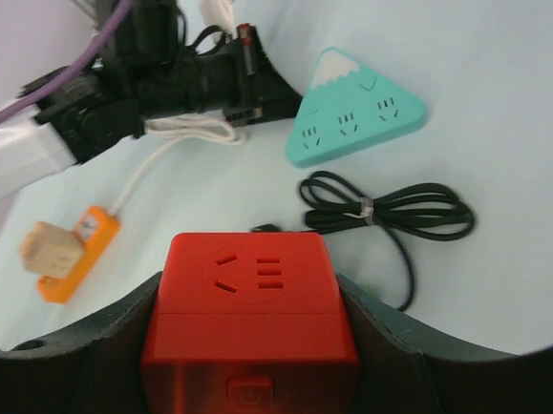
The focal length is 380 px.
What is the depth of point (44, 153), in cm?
32.2
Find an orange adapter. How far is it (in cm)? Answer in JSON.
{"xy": [90, 258], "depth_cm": 54.7}
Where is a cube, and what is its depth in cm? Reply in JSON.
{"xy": [252, 316], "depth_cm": 10.9}
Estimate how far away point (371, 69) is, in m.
0.39
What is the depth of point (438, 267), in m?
0.35
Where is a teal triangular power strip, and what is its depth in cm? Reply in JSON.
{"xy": [357, 118], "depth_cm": 38.9}
